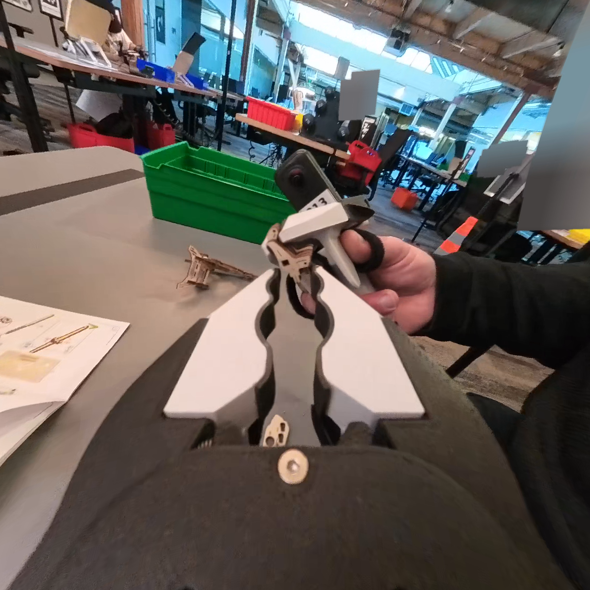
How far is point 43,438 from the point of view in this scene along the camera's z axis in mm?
177

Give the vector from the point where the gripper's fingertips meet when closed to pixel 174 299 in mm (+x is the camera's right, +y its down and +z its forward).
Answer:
(-154, 21, 165)

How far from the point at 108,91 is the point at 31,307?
2.51 m

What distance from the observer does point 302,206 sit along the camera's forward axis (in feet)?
0.87

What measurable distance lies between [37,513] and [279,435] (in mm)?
160

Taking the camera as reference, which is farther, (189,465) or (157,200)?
(157,200)

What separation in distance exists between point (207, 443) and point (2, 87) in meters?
3.69

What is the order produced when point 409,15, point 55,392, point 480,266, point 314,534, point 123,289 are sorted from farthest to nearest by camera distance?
point 409,15, point 123,289, point 480,266, point 55,392, point 314,534

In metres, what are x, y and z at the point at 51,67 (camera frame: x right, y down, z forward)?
(-1.709, -1.599, 1.737)

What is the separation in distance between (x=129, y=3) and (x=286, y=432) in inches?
191.22

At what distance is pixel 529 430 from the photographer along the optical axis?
21.0 centimetres

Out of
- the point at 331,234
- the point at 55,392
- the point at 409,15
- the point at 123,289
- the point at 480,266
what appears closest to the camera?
the point at 331,234

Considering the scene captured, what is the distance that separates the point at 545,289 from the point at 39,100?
17.499 ft

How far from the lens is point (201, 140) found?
377.0 centimetres

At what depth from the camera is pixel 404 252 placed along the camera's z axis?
0.695ft

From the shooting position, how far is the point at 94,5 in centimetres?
171.9

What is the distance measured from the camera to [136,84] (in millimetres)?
2188

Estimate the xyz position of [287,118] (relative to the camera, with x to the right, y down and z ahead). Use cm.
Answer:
(-4.8, -108.8, 152.8)

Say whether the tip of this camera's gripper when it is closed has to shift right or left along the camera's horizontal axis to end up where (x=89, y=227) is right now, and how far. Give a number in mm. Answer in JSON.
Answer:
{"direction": "left", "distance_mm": 316}

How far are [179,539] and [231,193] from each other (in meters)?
0.45

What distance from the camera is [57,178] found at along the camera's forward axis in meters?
0.47

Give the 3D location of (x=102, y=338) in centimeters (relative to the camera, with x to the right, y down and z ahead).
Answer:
(-19.1, 4.3, 24.6)

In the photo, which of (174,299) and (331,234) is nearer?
(331,234)

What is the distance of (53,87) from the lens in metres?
4.07

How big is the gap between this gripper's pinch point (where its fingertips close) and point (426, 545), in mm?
127

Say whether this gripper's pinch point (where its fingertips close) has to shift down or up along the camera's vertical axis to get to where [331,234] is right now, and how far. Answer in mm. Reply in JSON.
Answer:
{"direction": "up", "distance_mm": 23}

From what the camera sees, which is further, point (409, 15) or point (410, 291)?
point (409, 15)
